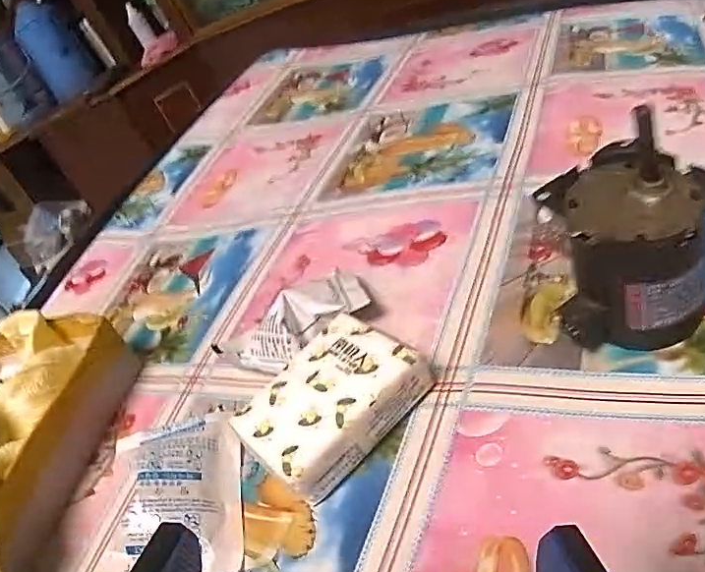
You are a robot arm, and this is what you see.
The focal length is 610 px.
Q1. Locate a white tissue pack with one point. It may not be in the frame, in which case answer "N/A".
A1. (338, 410)

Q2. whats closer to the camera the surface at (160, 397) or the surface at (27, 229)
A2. surface at (160, 397)

